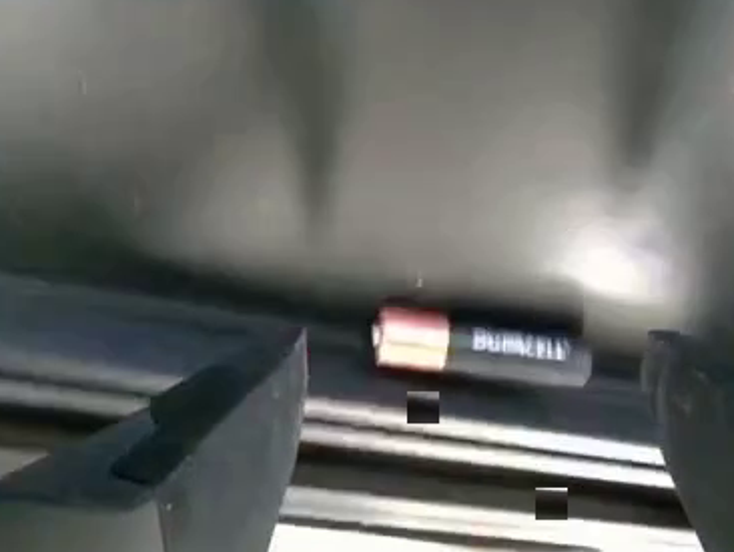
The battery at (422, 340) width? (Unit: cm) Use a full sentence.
The width of the battery at (422, 340) is 1 centimeter.
